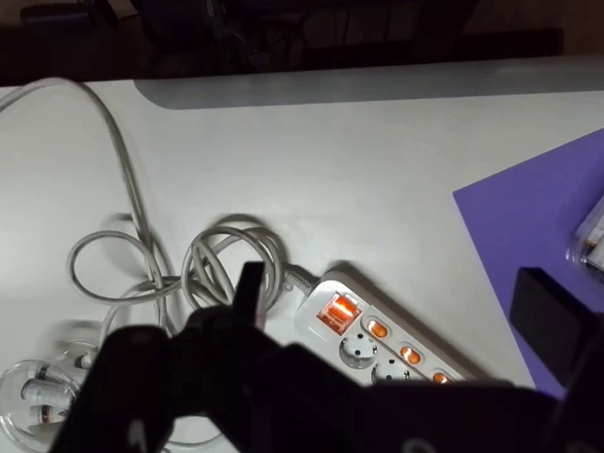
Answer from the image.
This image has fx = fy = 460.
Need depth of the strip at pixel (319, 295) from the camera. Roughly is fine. Depth: 47 cm.
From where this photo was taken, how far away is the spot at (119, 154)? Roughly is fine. Approximately 53 cm.
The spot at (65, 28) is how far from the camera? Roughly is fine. About 51 cm from the camera.
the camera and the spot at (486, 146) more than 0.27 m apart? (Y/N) Y
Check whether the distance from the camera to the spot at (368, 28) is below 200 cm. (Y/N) Y
